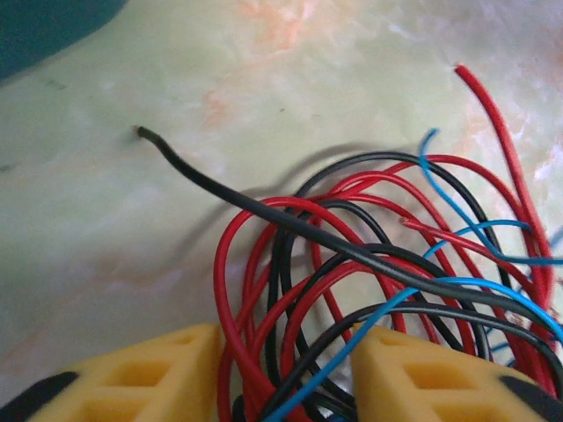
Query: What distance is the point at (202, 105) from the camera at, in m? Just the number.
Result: 0.123
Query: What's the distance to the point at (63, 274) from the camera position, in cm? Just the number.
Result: 9.5
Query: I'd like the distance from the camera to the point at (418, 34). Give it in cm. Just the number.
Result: 17.5
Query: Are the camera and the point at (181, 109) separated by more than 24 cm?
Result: no
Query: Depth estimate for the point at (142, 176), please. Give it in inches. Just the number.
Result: 4.3
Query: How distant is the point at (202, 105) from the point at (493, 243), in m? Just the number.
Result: 0.137
